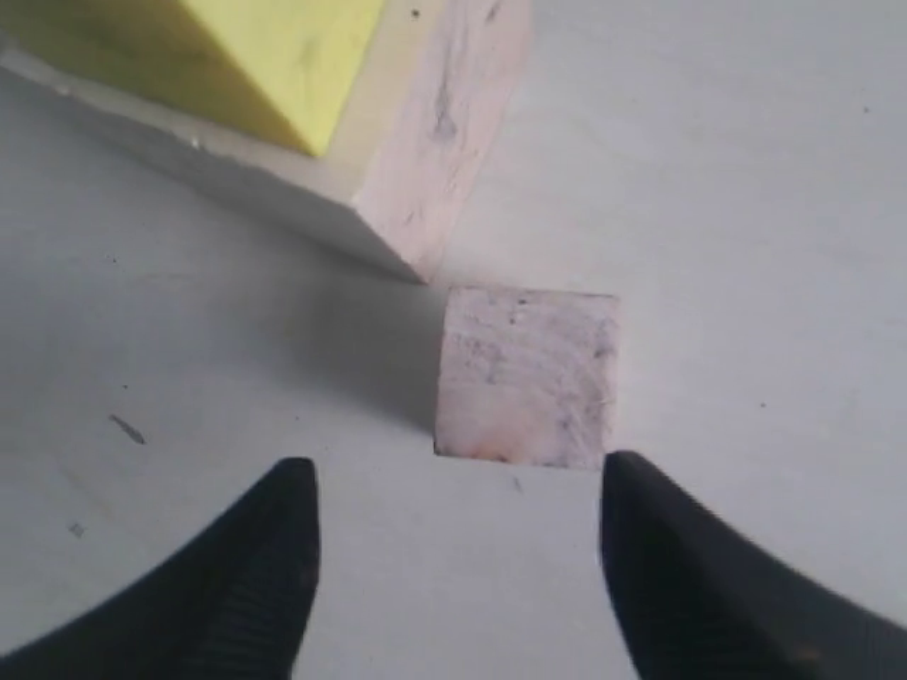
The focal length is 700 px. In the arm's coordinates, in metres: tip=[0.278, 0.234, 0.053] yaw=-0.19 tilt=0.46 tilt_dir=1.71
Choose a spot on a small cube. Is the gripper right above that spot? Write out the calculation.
Small cube: at (527, 377)
Going straight down, the gripper lands at: (479, 476)
Offset right in the image ≈ 0.010 m
Offset up in the image ≈ 0.021 m
Image right, in the arm's axes = (cos(yaw), sin(yaw)) = (cos(-0.19), sin(-0.19)) = (0.982, -0.189)
Image up, in the arm's axes = (-sin(yaw), cos(yaw)) = (0.189, 0.982)
Move = offset right × image right + offset up × image up = 0.010 × (0.982, -0.189) + 0.021 × (0.189, 0.982) = (0.014, 0.019) m
Goal = tip + move = (0.278, 0.234) + (0.014, 0.019) = (0.292, 0.253) m
Distance to move = √(0.014² + 0.019²) = 0.024 m
Lined up (within 0.02 m)? 0.024 ≥ 0.02, so no
